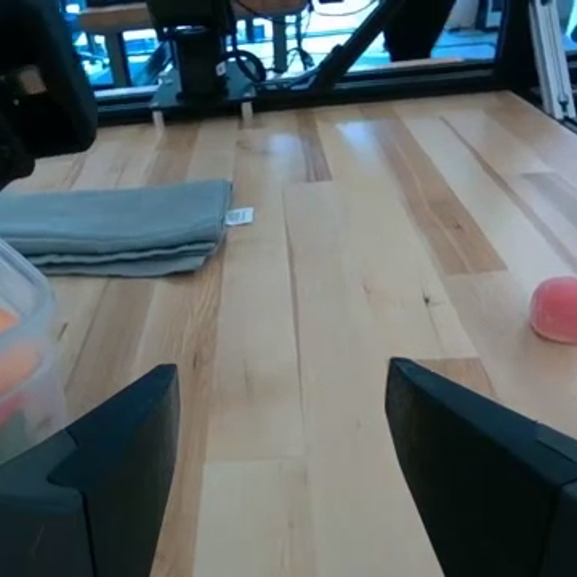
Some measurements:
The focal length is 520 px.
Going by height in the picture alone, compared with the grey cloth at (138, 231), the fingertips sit lower.
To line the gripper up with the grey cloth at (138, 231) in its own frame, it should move 7.9 cm left and 3.1 cm down.
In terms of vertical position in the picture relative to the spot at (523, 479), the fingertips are further up.
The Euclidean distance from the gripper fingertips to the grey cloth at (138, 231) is 28.8 cm.
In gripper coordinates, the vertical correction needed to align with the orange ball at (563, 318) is 4.2 cm down.
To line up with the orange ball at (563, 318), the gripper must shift right.
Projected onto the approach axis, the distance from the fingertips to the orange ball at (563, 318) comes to 13.9 cm.
